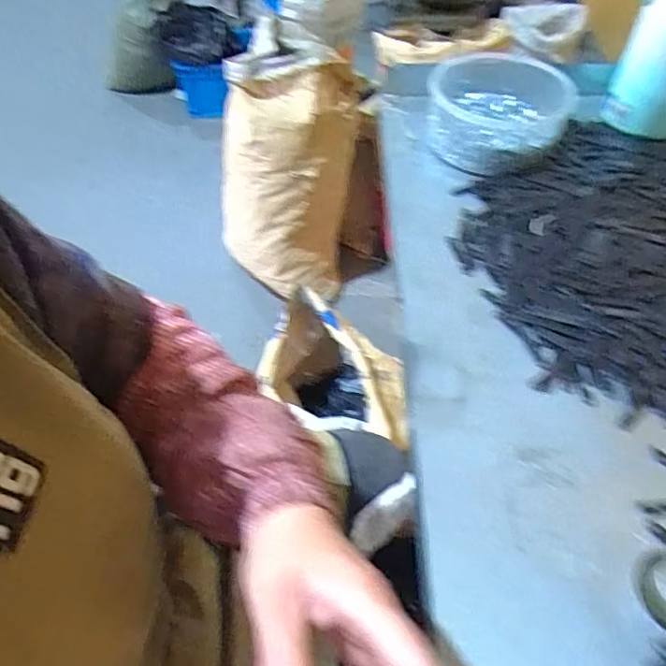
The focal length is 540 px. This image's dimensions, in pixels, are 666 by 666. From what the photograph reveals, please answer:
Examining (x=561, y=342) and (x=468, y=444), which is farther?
(x=561, y=342)

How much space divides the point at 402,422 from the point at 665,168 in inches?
28.89

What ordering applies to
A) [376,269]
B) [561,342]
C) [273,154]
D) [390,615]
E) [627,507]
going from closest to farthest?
[390,615] → [627,507] → [561,342] → [273,154] → [376,269]

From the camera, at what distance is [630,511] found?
14.33 inches

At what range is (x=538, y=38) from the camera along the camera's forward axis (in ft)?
6.835

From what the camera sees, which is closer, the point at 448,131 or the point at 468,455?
the point at 468,455

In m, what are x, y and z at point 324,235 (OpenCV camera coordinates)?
(-0.024, -0.267, 1.481)

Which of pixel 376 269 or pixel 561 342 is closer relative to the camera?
pixel 561 342

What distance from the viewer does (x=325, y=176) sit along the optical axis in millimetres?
1370

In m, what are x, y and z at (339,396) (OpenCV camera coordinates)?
(0.016, 0.163, 1.400)

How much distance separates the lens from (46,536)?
0.243 meters

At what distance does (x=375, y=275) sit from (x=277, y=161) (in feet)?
1.665

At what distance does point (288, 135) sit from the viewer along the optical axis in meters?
1.250

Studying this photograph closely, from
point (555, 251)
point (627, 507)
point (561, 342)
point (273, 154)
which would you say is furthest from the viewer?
point (273, 154)

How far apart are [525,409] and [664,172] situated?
1.159 ft

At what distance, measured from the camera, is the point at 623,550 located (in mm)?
347

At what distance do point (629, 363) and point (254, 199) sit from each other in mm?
1107

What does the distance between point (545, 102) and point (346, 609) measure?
2.265 feet

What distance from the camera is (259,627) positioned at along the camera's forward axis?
0.250 metres

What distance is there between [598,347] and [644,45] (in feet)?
1.258

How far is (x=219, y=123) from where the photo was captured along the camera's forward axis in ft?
7.070

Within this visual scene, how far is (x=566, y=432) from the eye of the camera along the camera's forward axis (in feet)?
1.307

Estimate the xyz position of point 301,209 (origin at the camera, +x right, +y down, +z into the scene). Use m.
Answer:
(-0.081, -0.320, 1.400)
